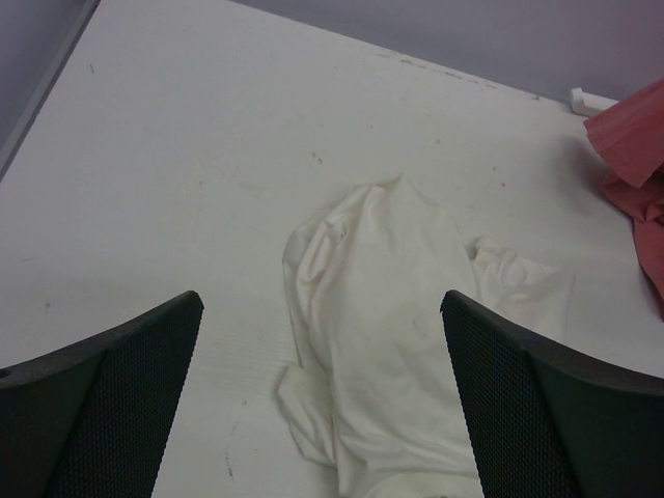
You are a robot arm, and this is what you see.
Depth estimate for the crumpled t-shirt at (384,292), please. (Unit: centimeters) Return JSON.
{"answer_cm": 37.0}
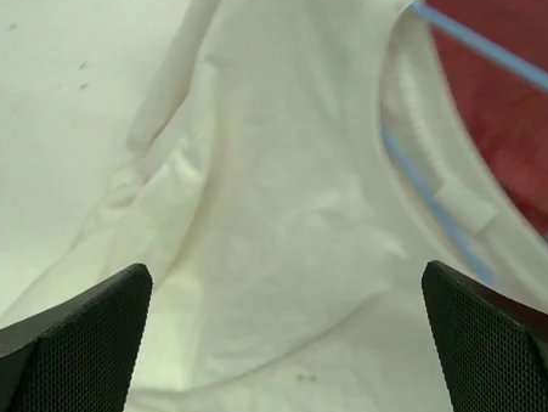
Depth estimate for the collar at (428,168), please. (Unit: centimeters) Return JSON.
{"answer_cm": 25.5}
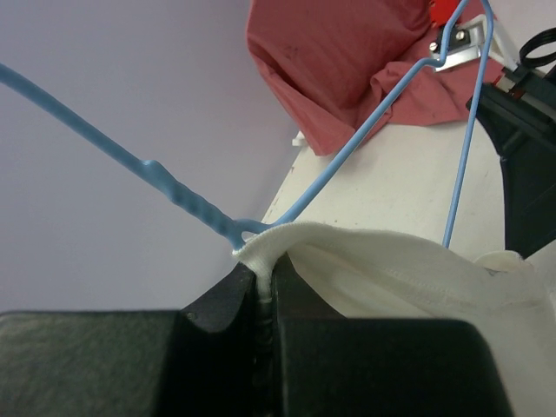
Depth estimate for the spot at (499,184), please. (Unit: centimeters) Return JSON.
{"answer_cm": 45.9}
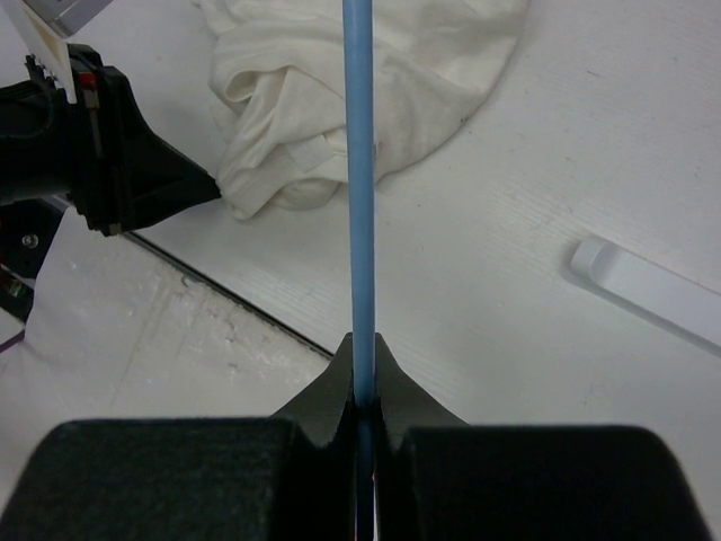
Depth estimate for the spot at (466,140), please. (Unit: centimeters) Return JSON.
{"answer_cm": 33.5}
